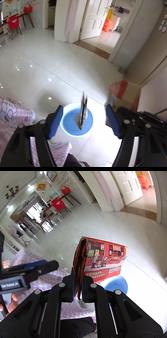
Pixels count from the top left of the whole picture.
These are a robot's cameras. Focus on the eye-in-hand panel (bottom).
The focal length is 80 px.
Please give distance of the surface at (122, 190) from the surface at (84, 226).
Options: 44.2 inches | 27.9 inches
44.2 inches
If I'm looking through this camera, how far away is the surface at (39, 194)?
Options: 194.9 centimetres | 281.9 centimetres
281.9 centimetres
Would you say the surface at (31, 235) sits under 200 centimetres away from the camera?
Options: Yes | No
No
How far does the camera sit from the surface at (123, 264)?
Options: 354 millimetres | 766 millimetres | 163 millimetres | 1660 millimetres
766 millimetres
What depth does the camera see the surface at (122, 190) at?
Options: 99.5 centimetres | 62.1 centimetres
99.5 centimetres
